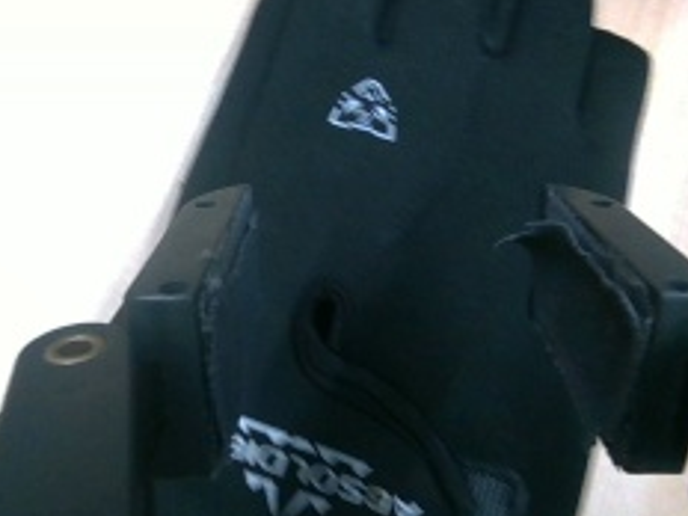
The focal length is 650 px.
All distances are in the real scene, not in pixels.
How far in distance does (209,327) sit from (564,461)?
0.108 metres

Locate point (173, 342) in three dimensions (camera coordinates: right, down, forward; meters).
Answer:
(-0.020, 0.010, 0.077)

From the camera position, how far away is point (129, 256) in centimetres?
15.9

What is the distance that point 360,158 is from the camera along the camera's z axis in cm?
15.8

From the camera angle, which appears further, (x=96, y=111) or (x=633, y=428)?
(x=96, y=111)

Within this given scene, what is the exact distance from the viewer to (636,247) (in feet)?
0.288

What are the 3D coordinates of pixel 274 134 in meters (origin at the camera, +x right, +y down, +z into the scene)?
(-0.017, -0.031, 0.160)

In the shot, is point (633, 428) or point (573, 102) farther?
point (573, 102)

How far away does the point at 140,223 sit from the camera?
16.1 cm

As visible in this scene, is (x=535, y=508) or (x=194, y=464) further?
(x=535, y=508)

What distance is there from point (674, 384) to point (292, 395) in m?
0.071

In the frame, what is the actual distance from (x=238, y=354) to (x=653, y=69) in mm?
163

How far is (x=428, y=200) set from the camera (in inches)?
6.24

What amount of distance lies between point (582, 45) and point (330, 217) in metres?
0.090

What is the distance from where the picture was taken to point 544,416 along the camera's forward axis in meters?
0.149

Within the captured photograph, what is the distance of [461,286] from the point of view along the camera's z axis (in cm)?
15.4

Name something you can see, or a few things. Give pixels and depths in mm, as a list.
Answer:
- glove (395,146): 159 mm

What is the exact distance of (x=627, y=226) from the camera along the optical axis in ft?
0.311
